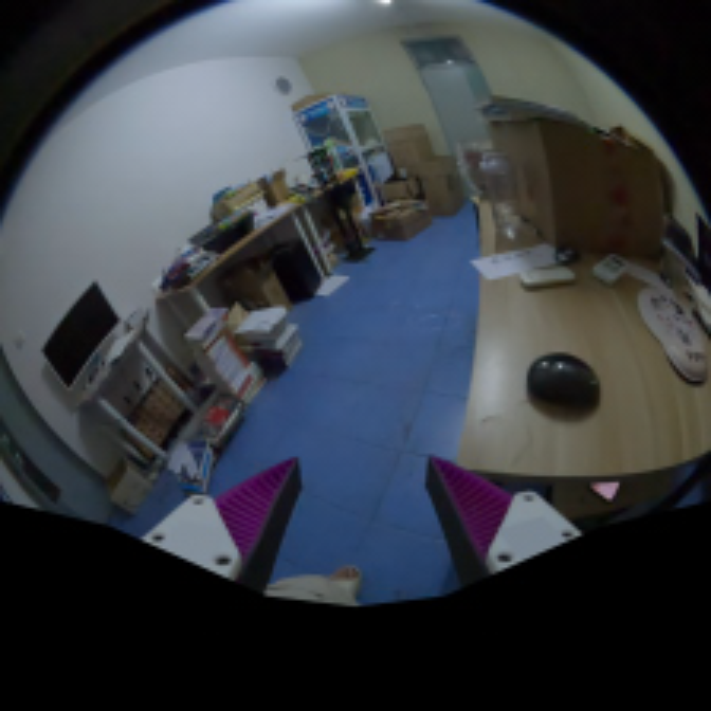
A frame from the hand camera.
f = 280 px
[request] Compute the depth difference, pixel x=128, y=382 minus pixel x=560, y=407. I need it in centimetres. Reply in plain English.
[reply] The extra depth of pixel x=128, y=382 over pixel x=560, y=407 is 108.9 cm.
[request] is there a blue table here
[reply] no
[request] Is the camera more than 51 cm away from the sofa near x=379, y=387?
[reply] I can't spot any sofa.
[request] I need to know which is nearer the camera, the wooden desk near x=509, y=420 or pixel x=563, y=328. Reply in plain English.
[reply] Comparing how far the wooden desk near x=509, y=420 and pixel x=563, y=328 are from the camera, the nearer is the wooden desk near x=509, y=420.
